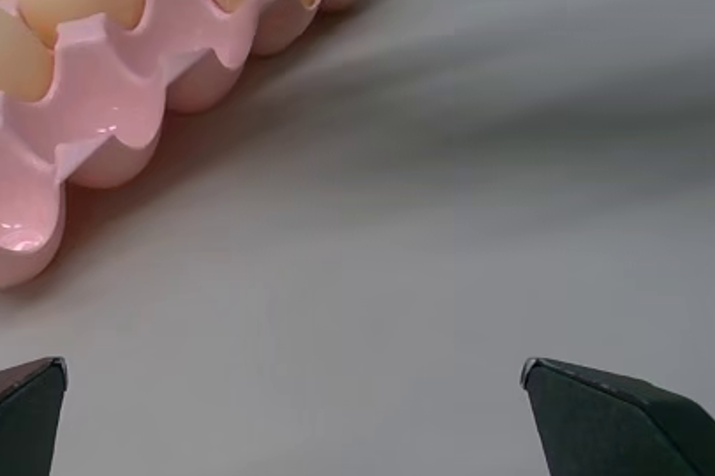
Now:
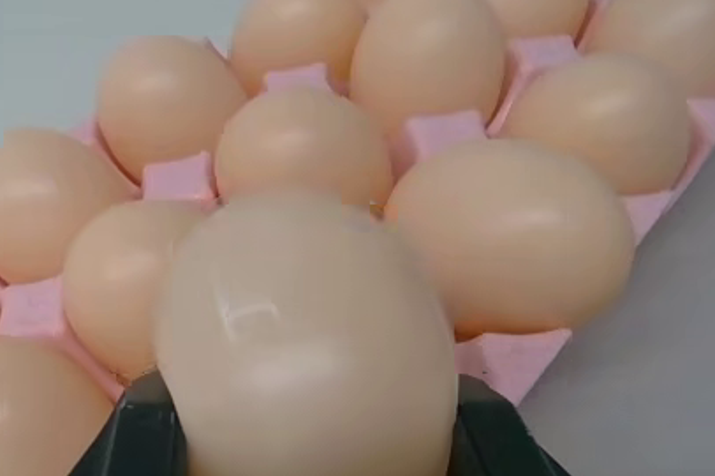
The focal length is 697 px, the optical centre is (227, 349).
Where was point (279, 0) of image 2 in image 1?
out of view
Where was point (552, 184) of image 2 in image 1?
out of view
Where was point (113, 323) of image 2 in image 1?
out of view
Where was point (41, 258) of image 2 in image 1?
out of view
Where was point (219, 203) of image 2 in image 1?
[19, 17]
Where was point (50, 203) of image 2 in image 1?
out of view
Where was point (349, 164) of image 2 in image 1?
out of view
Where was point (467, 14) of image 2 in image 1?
out of view
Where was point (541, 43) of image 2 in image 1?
out of view
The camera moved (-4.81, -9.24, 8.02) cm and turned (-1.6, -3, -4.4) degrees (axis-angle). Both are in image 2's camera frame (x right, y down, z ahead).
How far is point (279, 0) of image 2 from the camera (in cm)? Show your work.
In image 1: out of view, so can't triangulate
Depth ≈ 18.7 cm
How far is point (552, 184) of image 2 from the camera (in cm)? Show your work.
In image 1: out of view, so can't triangulate
Depth ≈ 12.3 cm
